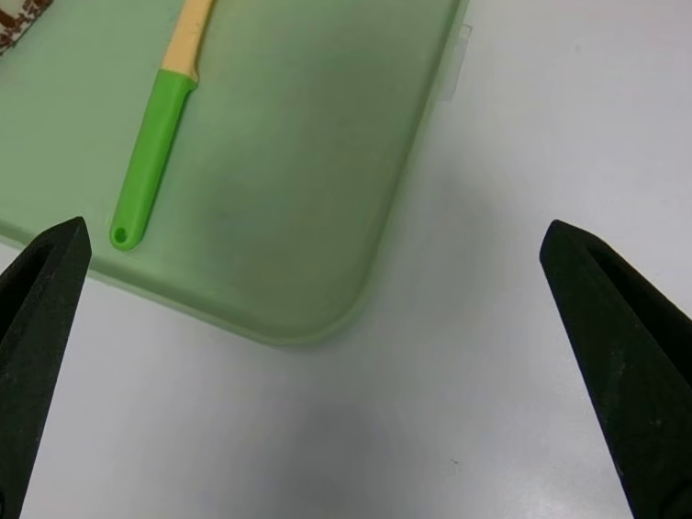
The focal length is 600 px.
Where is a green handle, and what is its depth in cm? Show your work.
Position in the image: (173, 86)
Edges: (117, 247), (179, 73)
Size in the image = √((179 − 117)² + (247 − 73)²) = 185 px
Real size ≈ 7.7 cm
Depth = focal length × real size / size in the image = 600 × 7.7 / 185 = 25.0 cm
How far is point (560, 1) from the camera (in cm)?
22.0
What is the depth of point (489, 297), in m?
0.218
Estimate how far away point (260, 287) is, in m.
0.242
